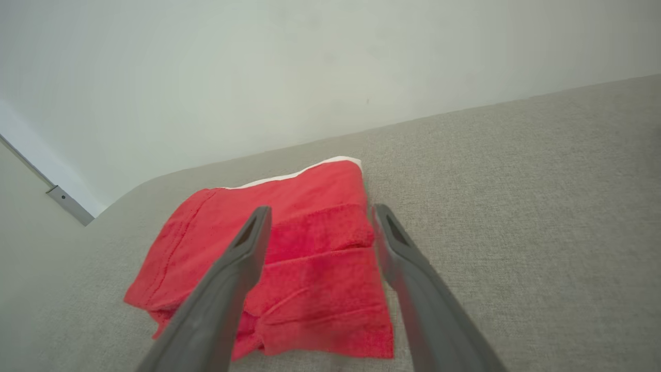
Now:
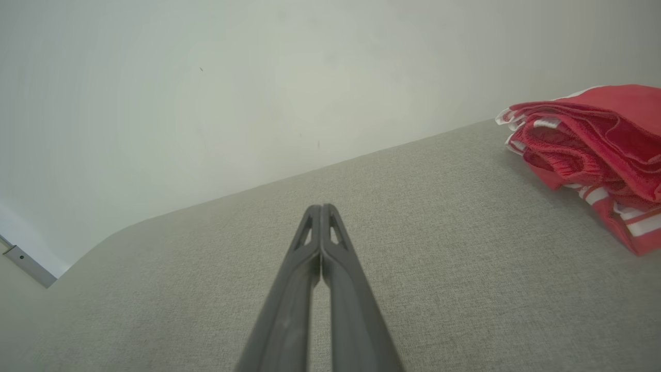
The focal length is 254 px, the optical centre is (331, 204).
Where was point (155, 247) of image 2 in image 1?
[174, 208]
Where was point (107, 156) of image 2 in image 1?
[133, 99]
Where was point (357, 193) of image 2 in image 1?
[425, 170]
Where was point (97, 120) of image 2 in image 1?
[121, 57]
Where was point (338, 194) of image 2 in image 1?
[396, 169]
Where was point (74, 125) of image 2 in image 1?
[98, 62]
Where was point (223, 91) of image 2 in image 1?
[258, 24]
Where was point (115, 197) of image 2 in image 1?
[144, 145]
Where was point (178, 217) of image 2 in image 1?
[202, 175]
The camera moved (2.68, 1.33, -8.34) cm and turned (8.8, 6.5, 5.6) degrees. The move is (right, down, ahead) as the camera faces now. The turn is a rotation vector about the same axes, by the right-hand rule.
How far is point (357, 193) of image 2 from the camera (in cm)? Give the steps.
In image 1: (425, 170)
Lens distortion: small
Corrected for the turn = (425, 170) rotated by (-8.8, -6.5, -5.6) degrees = (391, 202)
Parallax in x = 391 - 357 = 34 px
Pixels from centre = 391 - 331 = 60 px
Depth = (focal length · move right - pixels from centre · move ahead) / parallax = (254 · 2.68 - 60 · (-8.34)) / 34 = (680.72 - (-500.4)) / 34 = 1181.12 / 34 = 34.7 cm
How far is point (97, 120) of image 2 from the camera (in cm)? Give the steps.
In image 1: (121, 57)
Lens distortion: too large to triangulate
Depth ≈ 64.4 cm
